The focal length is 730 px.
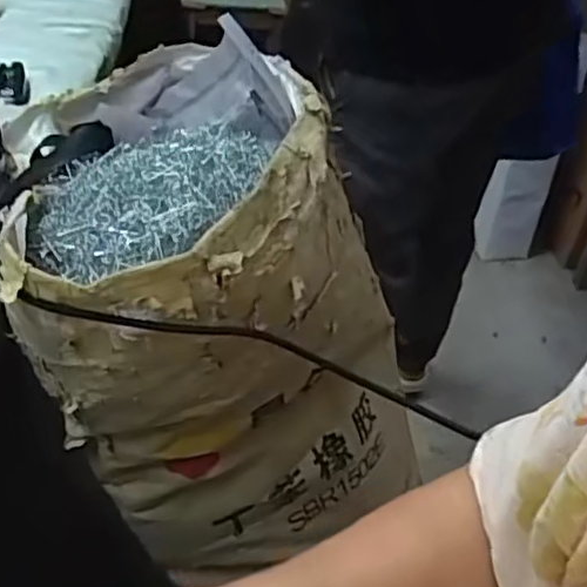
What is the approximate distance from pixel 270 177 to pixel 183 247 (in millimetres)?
76

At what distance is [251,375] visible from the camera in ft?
1.82

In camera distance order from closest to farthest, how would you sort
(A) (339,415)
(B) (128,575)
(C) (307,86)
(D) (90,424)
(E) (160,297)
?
(E) (160,297) → (D) (90,424) → (C) (307,86) → (A) (339,415) → (B) (128,575)

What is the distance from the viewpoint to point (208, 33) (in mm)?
2165

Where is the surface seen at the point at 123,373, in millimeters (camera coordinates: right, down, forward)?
(-117, 56, 496)

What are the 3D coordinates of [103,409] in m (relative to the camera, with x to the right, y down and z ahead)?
(-0.141, 0.086, 0.531)

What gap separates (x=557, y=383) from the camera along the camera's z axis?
6.235 ft

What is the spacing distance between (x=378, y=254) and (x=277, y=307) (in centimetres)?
55.4

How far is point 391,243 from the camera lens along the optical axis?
1056mm

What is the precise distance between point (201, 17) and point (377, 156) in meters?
1.42

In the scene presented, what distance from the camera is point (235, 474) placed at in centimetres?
66.1

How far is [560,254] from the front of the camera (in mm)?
2233

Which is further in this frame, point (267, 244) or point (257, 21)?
point (257, 21)

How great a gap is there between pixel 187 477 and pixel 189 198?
0.27m

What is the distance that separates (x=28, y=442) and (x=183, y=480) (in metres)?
0.19

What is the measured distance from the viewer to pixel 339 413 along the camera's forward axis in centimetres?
74.0

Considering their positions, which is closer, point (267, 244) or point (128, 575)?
point (267, 244)

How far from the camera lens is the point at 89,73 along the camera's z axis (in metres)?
1.03

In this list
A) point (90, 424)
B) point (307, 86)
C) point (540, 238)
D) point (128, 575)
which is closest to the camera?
point (90, 424)

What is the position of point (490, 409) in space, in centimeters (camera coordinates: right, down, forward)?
(49.1, 29.2, 188.5)

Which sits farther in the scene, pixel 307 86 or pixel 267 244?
pixel 307 86

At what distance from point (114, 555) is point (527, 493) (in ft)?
2.00

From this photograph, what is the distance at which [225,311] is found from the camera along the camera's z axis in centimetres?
48.2
